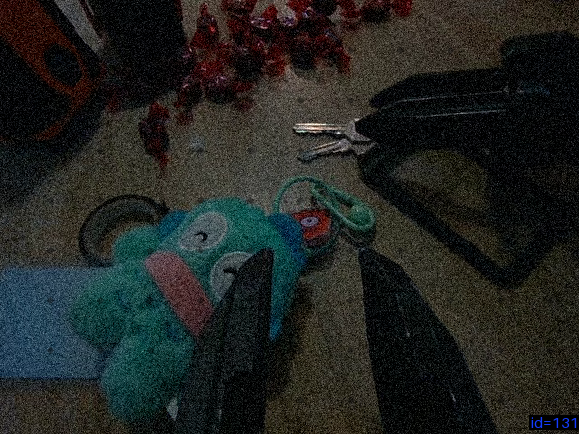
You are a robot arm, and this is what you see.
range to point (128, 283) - 15 cm
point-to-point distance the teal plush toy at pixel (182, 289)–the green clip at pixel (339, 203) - 10 cm
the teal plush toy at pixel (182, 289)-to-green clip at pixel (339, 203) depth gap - 7 cm
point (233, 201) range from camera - 17 cm
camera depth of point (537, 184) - 21 cm
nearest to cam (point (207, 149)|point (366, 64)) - Point (207, 149)
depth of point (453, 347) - 7 cm
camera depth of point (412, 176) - 22 cm
